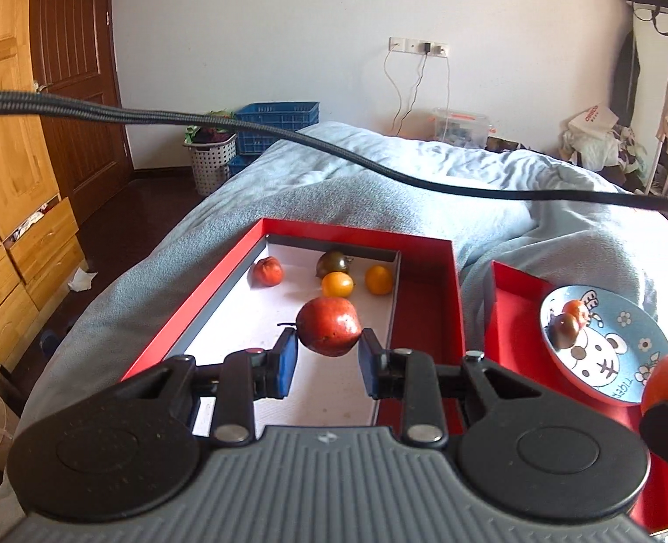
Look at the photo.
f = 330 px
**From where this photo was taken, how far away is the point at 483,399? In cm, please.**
I'd say 7.2 centimetres.

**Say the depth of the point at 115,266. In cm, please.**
The point at 115,266 sits about 134.7 centimetres away.

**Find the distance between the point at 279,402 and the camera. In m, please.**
0.259 metres.

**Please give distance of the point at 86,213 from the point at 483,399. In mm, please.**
About 2378 millimetres apart.

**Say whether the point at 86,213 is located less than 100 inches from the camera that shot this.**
Yes.

